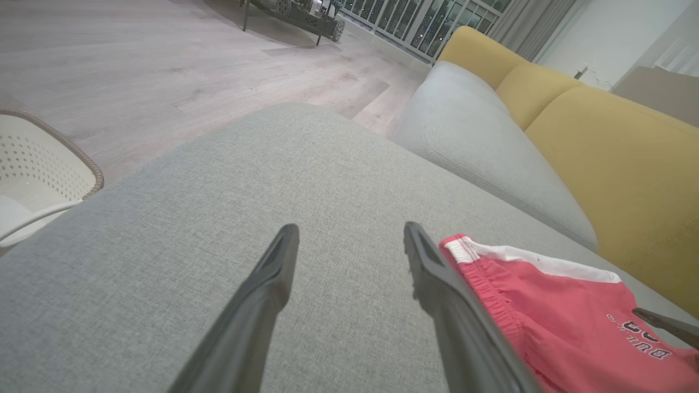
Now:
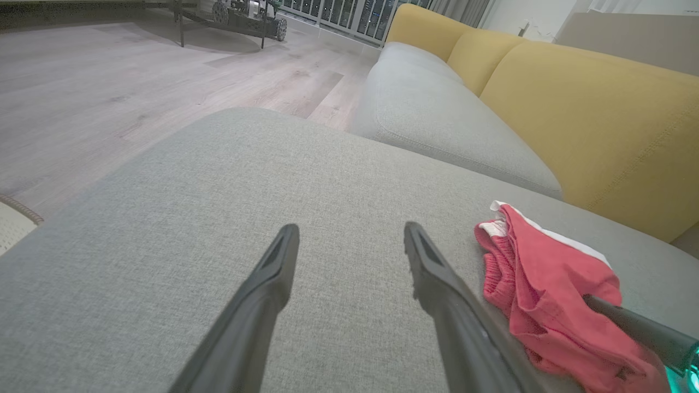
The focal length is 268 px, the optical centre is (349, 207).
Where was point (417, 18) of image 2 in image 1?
[473, 42]
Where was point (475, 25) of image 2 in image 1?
[530, 58]
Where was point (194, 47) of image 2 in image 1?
[254, 33]
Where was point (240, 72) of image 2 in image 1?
[293, 65]
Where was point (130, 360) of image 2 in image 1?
[201, 328]
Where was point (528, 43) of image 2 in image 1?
[583, 88]
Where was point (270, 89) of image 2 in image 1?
[319, 86]
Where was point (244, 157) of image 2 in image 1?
[309, 153]
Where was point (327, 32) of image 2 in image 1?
[381, 40]
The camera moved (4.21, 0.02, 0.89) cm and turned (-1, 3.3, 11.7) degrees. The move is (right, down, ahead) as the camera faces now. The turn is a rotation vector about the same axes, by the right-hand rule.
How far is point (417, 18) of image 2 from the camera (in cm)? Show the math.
Same point in image 1: (473, 42)
Lens distortion: small
Corrected for the turn = (473, 42) rotated by (1, -3.3, -11.7) degrees = (420, 19)
Parallax in x = 420 - 417 = 3 px, too small to triangulate
Depth by eye ~ 243.4 cm
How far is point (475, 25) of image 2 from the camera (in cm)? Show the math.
Same point in image 1: (530, 58)
Lens distortion: small
Corrected for the turn = (530, 58) rotated by (1, -3.3, -11.7) degrees = (477, 25)
Parallax in x = 477 - 475 = 2 px, too small to triangulate
Depth by eye ~ 309.6 cm
